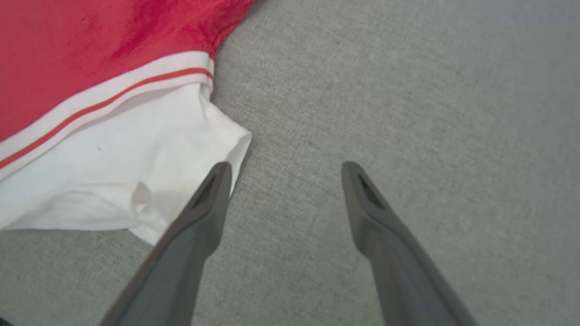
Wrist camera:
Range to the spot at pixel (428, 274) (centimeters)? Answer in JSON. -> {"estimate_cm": 6.6}
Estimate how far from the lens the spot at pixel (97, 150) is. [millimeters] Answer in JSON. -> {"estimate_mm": 152}
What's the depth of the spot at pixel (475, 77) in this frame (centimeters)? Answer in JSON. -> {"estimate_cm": 20.0}
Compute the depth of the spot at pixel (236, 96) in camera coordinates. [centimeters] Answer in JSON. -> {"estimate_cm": 16.9}
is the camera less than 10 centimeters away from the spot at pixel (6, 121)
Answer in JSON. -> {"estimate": false}
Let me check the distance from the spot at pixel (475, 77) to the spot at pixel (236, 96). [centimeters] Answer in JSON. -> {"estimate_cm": 16.9}
